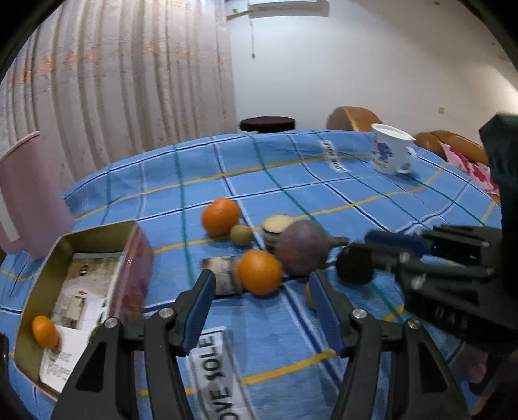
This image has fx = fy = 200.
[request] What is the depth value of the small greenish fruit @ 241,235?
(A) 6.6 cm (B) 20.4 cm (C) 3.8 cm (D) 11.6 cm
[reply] B
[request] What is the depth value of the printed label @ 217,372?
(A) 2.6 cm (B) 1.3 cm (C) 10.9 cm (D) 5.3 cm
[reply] C
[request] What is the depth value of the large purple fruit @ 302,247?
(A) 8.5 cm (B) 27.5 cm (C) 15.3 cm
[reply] C
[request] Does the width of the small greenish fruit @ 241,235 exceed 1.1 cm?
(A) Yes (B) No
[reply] A
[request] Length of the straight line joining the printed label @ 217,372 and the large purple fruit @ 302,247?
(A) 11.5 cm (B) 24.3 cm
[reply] A
